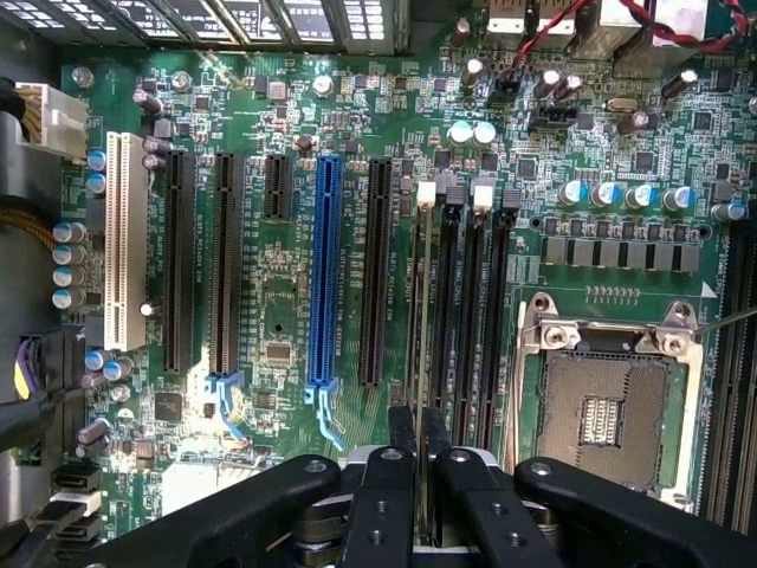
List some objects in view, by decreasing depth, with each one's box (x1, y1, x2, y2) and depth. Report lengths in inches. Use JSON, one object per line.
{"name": "green computer motherboard", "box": [63, 34, 757, 538], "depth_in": 7.2}
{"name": "yellow and black cable", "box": [0, 207, 54, 251], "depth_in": 7.1}

